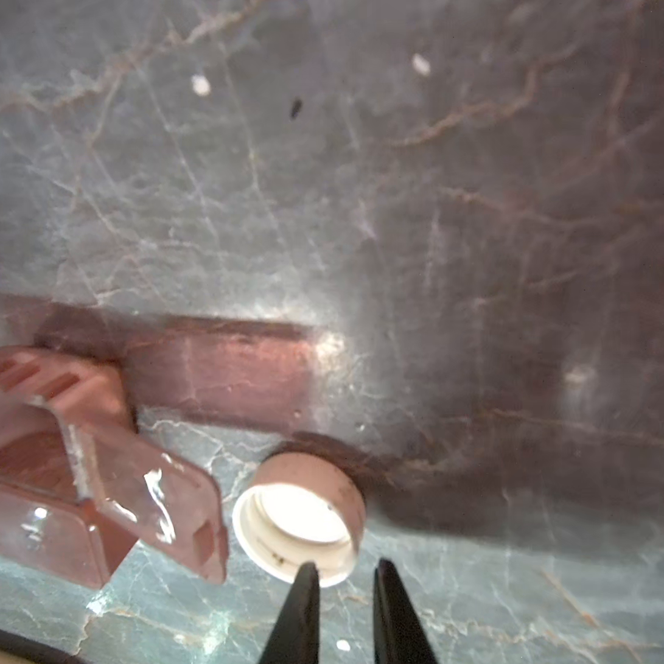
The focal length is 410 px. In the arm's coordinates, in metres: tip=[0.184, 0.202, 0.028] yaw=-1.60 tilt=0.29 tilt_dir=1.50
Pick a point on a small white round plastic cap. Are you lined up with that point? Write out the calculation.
Small white round plastic cap: at (300, 513)
Where the gripper would land: (347, 553)
Error right in the image ≈ -0.013 m
Error up in the image ≈ 0.006 m
Image right, in the arm's axes = (cos(yaw), sin(yaw)) = (cos(-1.60), sin(-1.60)) = (-0.029, -1.000)
Image up, in the arm's axes = (-sin(yaw), cos(yaw)) = (1.000, -0.029)
Move = error right × image right + error up × image up = -0.013 × (-0.029, -1.000) + 0.006 × (1.000, -0.029) = (0.006, 0.013) m
Goal = tip + move = (0.184, 0.202) + (0.006, 0.013) = (0.190, 0.215) m
Length of the move = √(0.006² + 0.013²) = 0.014 m
Lined up (within 0.02 m)? 0.014 < 0.02, so yes
